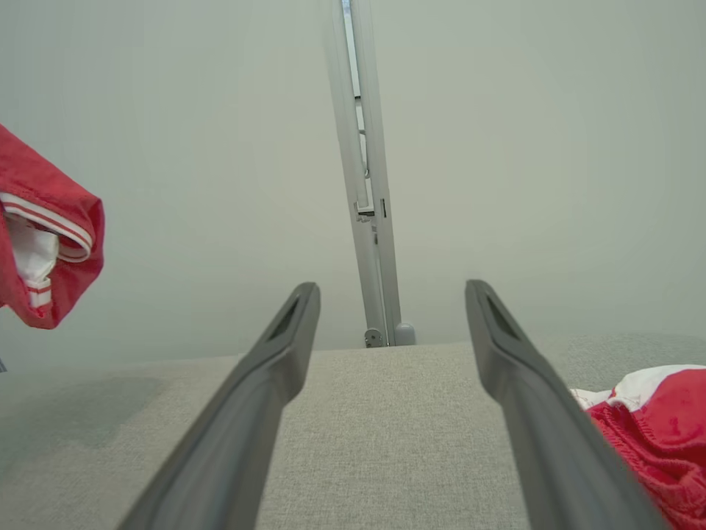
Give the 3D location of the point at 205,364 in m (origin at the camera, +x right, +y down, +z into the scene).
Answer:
(-0.192, 0.131, 0.490)

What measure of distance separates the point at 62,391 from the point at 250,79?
53.7cm

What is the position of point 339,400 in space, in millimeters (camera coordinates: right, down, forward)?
(-13, 135, 365)

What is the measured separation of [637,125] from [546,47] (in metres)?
0.20

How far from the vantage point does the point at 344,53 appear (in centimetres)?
59.6

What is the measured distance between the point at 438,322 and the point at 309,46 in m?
0.56

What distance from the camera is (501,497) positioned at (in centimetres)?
24.2

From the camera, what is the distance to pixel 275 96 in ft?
2.08

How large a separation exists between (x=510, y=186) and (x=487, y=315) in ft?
1.99

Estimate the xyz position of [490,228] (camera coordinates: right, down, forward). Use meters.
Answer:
(0.254, -0.067, 0.655)

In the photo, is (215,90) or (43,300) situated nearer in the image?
(43,300)

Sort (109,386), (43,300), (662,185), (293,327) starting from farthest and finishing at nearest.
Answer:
(662,185) → (109,386) → (43,300) → (293,327)

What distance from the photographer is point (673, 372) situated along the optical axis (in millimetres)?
276

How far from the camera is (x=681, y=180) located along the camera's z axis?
22.47 inches

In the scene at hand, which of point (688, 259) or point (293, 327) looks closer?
point (293, 327)

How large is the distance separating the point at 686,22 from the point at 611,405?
2.061 feet

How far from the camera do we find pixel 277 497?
27.0 centimetres

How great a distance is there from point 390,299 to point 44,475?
552 mm

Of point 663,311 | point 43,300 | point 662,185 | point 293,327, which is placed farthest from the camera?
point 663,311

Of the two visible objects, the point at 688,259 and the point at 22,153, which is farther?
the point at 688,259

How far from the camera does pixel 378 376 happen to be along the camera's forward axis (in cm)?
39.7

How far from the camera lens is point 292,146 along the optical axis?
0.66 m

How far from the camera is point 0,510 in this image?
0.968ft
